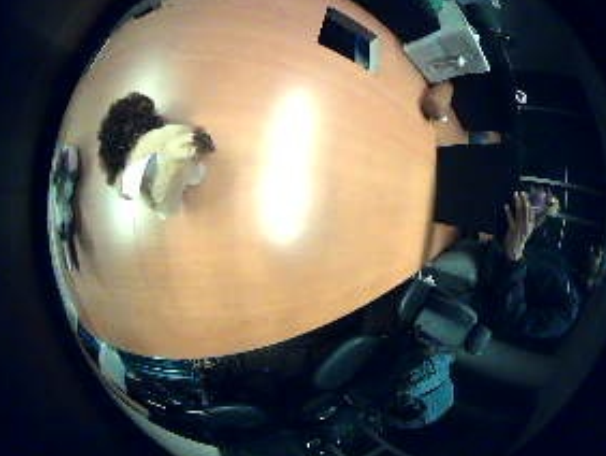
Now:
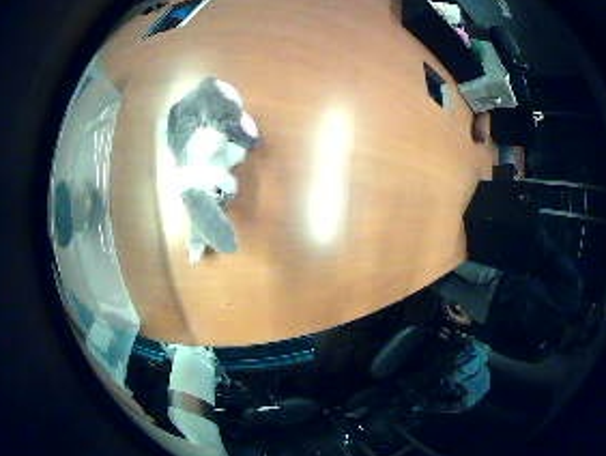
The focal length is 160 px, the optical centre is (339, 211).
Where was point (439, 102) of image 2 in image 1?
[350, 56]
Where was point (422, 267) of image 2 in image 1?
[303, 307]
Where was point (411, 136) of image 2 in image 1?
[253, 103]
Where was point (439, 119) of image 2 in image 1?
[343, 76]
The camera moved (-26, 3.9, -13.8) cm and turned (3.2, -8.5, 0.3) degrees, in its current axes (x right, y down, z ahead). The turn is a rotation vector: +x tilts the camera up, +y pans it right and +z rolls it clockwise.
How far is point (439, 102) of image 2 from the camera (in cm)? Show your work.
Match in image 1: (350, 56)
Lens distortion: too large to triangulate
Depth ≈ 39.5 cm
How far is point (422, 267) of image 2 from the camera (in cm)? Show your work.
Match in image 1: (303, 307)
Lens distortion: too large to triangulate
Depth ≈ 40.9 cm
